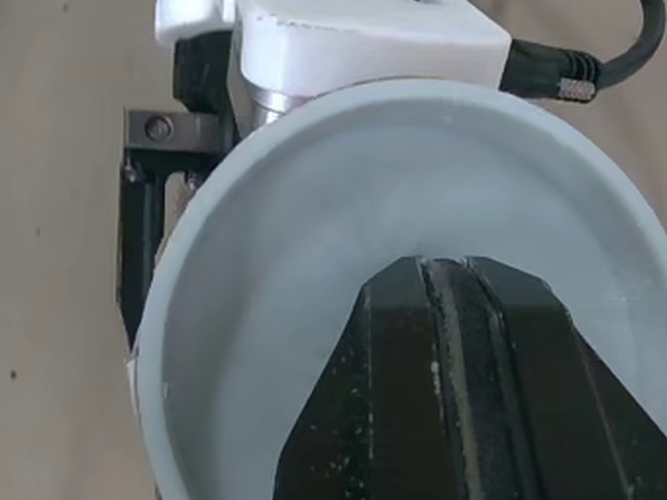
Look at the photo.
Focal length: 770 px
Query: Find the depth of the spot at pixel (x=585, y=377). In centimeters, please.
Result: 6.6 centimeters or so.
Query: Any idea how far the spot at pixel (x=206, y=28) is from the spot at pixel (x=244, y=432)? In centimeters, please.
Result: Estimated: 9.9 centimeters.
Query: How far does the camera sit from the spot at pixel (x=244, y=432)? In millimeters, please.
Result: It's roughly 95 millimeters from the lens.
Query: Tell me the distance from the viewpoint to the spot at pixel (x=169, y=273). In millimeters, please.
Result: It's 87 millimeters away.
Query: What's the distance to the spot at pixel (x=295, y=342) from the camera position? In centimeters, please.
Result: The camera is 10.1 centimeters from the spot at pixel (x=295, y=342).
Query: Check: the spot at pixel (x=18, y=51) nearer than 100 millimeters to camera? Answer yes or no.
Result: No.
